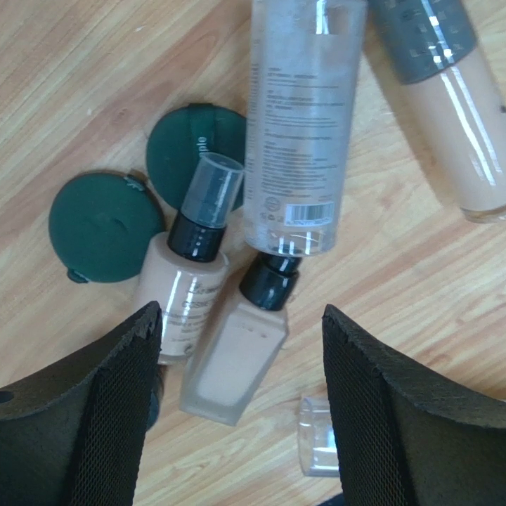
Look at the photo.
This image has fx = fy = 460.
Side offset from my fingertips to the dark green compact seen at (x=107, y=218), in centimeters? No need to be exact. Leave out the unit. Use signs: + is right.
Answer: -6
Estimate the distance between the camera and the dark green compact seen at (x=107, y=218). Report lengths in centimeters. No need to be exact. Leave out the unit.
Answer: 21
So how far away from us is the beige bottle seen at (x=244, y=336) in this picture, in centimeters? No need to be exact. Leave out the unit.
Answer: 21
